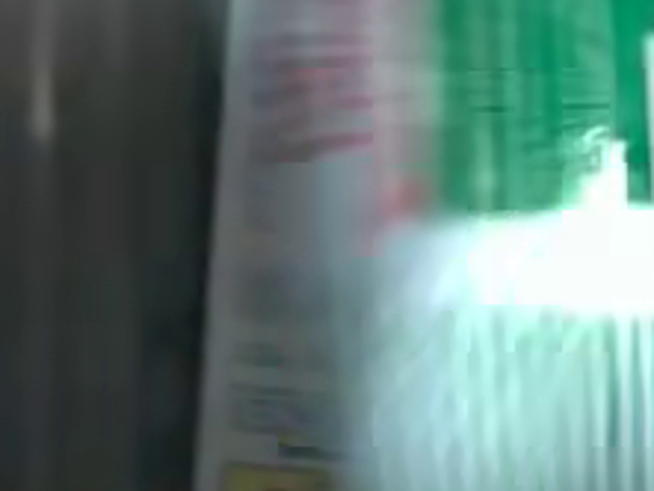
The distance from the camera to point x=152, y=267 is 235 millimetres.
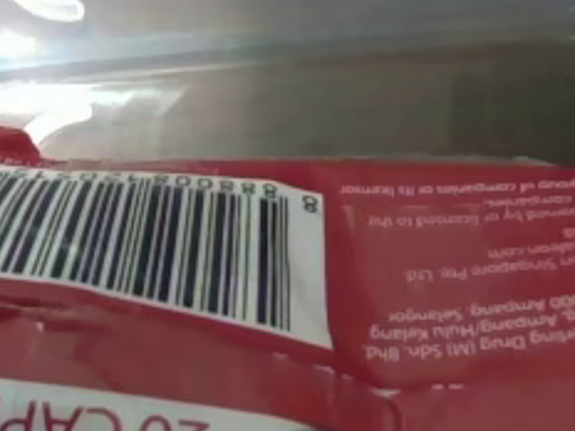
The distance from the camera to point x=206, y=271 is 61 millimetres.
